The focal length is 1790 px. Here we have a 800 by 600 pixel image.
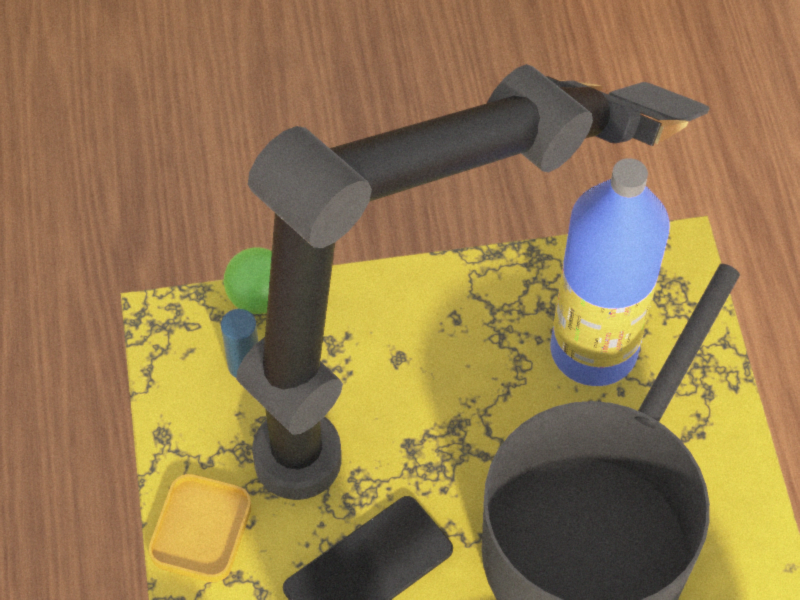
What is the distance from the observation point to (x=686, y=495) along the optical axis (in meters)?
1.649

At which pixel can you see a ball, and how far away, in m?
(249,279), 1.757 m

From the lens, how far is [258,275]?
1.758 metres

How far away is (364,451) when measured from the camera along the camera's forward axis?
5.688 ft

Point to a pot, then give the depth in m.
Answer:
[602,492], 1.709 m

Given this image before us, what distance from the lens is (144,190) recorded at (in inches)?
107.95

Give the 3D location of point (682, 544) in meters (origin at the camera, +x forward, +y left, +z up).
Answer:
(1.682, -0.266, -0.230)

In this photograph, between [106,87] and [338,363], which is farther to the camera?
[106,87]

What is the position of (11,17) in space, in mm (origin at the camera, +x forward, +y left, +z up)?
(2909, 632, 459)

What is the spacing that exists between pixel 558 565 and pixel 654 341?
0.264 metres

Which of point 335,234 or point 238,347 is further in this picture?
point 238,347

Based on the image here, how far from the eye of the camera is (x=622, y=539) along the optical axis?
5.527 ft

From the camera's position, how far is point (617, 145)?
2788mm

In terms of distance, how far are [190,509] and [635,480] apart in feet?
1.397

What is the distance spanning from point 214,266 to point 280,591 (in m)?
1.075

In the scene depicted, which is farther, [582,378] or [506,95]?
[582,378]

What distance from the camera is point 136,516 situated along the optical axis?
2.472 m

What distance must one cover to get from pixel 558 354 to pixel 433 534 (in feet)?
0.732

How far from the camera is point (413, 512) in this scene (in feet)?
5.554
